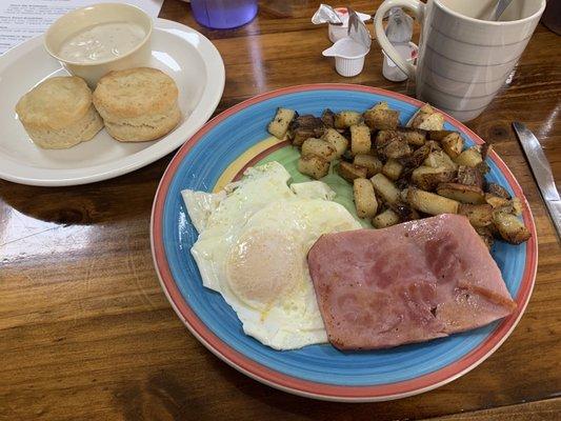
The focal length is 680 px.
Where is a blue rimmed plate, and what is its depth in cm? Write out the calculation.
Location: (313, 362)
Edge pixels: (171, 163), (471, 368)
Apparent size = sqrt((471 - 171)^2 + (368 - 163)^2) = 363 px
True size ≈ 24.9 cm
Distance = focal length * true size / apparent size = 680 * 24.9 / 363 = 46.6 cm
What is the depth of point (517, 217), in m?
0.496
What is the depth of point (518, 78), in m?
0.644
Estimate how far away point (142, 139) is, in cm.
57.4
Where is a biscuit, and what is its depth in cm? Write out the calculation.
Location: (59, 113)
Edge pixels: (16, 111), (100, 117)
Apparent size = sqrt((100 - 16)^2 + (117 - 111)^2) = 84 px
True size ≈ 7.0 cm
Distance = focal length * true size / apparent size = 680 * 7.0 / 84 = 56.7 cm
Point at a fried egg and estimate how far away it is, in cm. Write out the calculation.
Location: (266, 251)
Edge pixels: (249, 168), (285, 347)
Apparent size = sqrt((285 - 249)^2 + (347 - 168)^2) = 183 px
True size ≈ 13.0 cm
Distance = focal length * true size / apparent size = 680 * 13.0 / 183 = 48.3 cm
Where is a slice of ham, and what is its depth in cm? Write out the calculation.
Location: (406, 282)
Edge pixels: (314, 286), (501, 278)
Apparent size = sqrt((501 - 314)^2 + (286 - 278)^2) = 187 px
True size ≈ 12.7 cm
Distance = focal length * true size / apparent size = 680 * 12.7 / 187 = 46.2 cm
